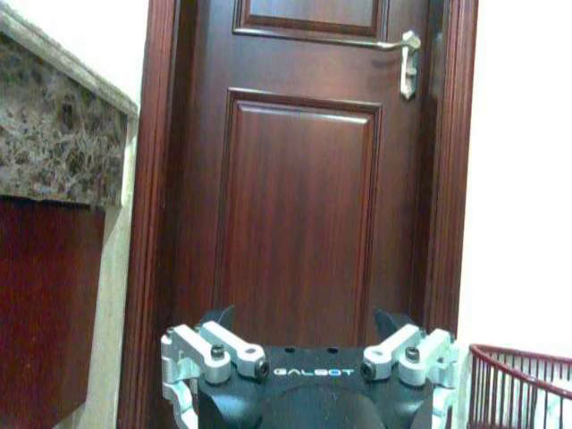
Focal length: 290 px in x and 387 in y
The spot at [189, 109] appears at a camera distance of 83.5 cm.
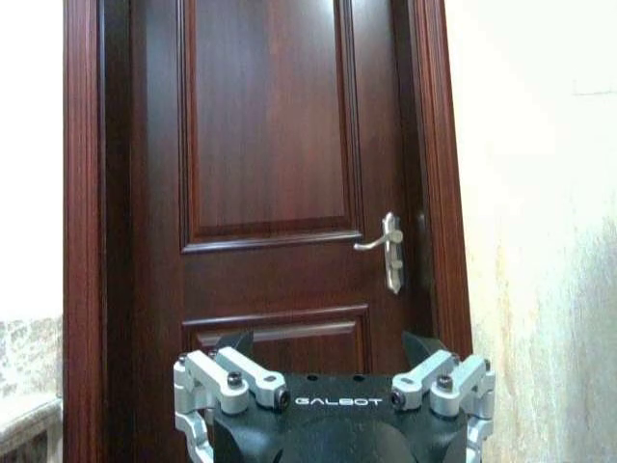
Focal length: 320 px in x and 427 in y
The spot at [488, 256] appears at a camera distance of 66.8 cm.
